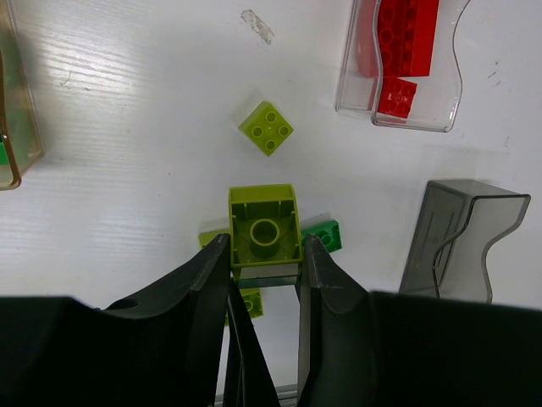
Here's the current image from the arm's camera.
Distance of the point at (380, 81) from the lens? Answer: About 10.2 in.
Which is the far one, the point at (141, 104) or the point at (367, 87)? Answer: The point at (367, 87).
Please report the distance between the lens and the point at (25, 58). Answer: About 8.7 in.
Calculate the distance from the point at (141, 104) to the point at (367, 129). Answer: About 8.1 in.
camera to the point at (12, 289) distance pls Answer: About 10.6 in.
